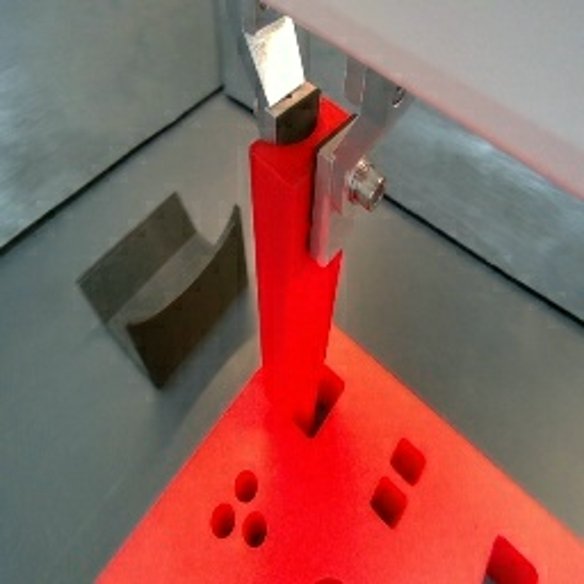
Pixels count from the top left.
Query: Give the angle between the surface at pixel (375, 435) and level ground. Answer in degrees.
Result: 0
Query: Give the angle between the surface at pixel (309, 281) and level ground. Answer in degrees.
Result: 88
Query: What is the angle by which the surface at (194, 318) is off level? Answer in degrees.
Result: 90
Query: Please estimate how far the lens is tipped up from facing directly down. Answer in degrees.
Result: 38
